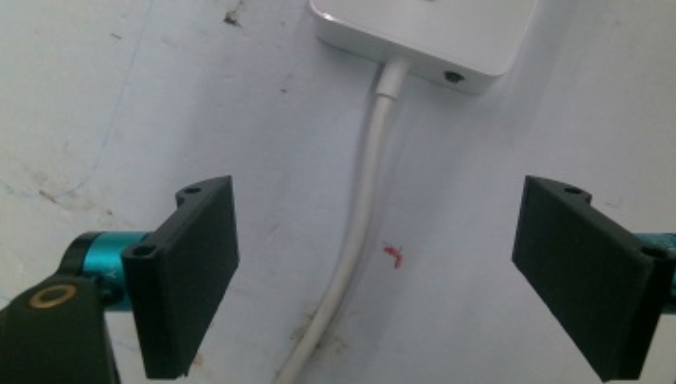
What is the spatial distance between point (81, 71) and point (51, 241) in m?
0.086

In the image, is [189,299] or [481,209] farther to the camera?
[481,209]

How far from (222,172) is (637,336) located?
16.9cm

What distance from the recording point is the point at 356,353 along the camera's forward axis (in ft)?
0.625

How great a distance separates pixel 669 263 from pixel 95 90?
22.9 centimetres

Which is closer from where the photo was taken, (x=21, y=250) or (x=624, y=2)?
(x=624, y=2)

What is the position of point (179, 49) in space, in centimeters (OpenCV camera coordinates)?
(-7.7, -6.9, 19.7)

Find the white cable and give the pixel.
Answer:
(356, 245)

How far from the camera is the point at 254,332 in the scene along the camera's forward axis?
0.637ft

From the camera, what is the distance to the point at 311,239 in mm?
192

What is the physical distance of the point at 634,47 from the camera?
0.594 feet

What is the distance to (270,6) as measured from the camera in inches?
7.61

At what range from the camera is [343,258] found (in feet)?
0.620

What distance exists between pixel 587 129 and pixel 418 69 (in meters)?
0.083

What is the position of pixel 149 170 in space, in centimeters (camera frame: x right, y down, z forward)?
(-9.2, -1.0, 19.8)

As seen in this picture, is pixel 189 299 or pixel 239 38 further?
pixel 239 38

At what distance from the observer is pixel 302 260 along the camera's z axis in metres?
0.192

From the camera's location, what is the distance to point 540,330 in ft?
0.606
